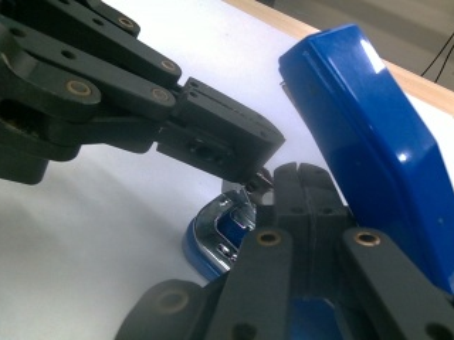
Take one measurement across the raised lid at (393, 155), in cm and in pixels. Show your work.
Real size ≈ 2.5 cm
Endpoints: (339, 186), (431, 135)
Apparent size = √((431 − 339)² + (186 − 135)²) = 105 px
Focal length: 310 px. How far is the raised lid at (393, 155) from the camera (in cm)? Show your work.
Distance from the camera = focal length × real size / apparent size = 310 × 2.5 / 105 = 7.4 cm
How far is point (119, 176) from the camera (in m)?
0.159
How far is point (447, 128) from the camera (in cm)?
24.0
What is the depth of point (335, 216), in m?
0.068
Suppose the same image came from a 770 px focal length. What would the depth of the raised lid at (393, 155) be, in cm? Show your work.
Distance from the camera = focal length × real size / apparent size = 770 × 2.5 / 105 = 18.3 cm
